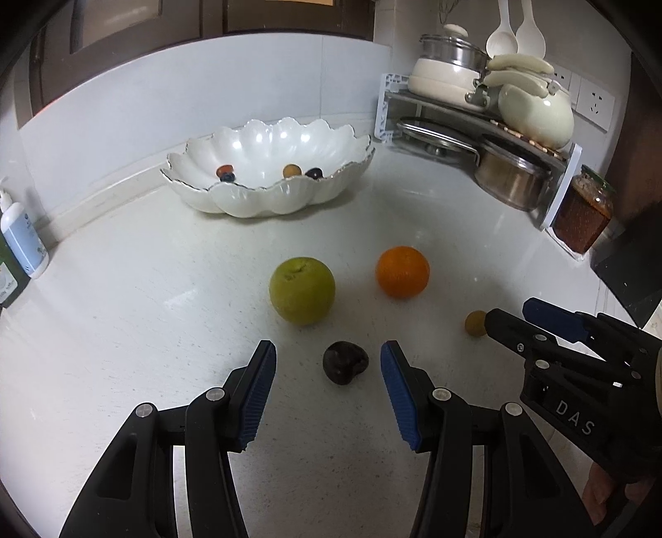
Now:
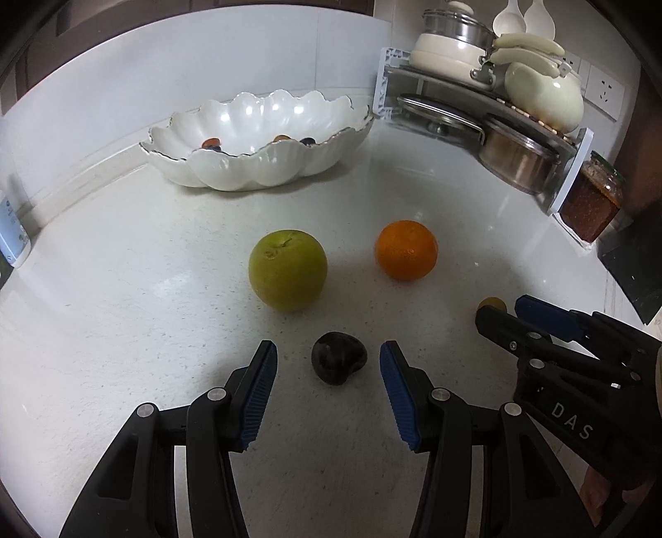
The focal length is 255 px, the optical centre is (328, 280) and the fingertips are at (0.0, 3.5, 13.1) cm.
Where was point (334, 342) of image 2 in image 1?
[341, 349]
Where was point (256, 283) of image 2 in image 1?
[277, 302]
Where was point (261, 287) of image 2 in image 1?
[282, 305]
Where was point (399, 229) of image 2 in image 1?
[395, 255]
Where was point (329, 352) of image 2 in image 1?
[337, 358]
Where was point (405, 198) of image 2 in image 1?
[406, 219]
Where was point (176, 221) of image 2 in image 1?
[197, 244]
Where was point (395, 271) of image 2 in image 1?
[393, 291]
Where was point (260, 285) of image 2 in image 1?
[281, 304]
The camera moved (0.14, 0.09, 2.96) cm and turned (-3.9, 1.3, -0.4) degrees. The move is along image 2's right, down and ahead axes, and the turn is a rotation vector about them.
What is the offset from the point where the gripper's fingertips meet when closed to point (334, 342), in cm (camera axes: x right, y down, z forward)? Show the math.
Same point in image 1: (341, 349)
Lens distortion: too large to triangulate
Estimated depth ≈ 12.7 cm
Right of the camera = (x − centre x) × depth ÷ focal length = (334 − 328) × 12.7 ÷ 255 = 0.3 cm
Down from the camera = (y − centre y) × depth ÷ focal length = (342 − 280) × 12.7 ÷ 255 = 3.1 cm
Offset = (right, down, depth) − fingertips = (0.3, 3.1, 12.7) − (0.0, 3.5, 13.1) = (0.3, -0.4, -0.4) cm
If I closed now, would that point be between the fingertips? yes
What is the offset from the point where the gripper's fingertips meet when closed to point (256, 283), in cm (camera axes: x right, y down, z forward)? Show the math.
Same point in image 1: (277, 302)
Lens distortion: too large to triangulate
Estimated depth ≈ 13.6 cm
Right of the camera ≈ -4.0 cm
Down from the camera ≈ 0.1 cm
Offset = (right, down, depth) − fingertips = (-4.0, 0.1, 13.6) − (0.0, 3.5, 13.1) = (-4.0, -3.4, 0.5) cm
If I closed now, would that point be between the fingertips? no
